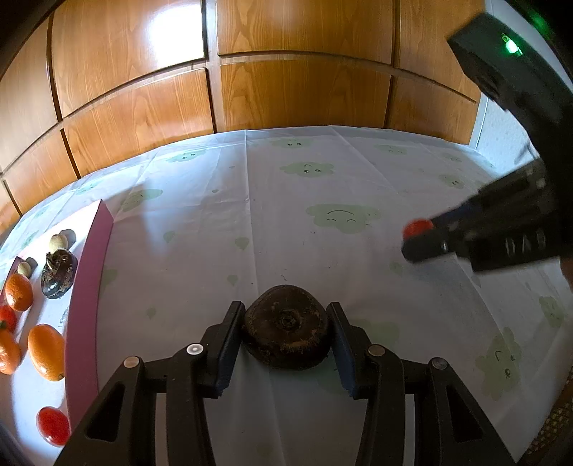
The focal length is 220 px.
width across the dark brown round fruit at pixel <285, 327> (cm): 4
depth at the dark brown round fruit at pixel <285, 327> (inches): 4
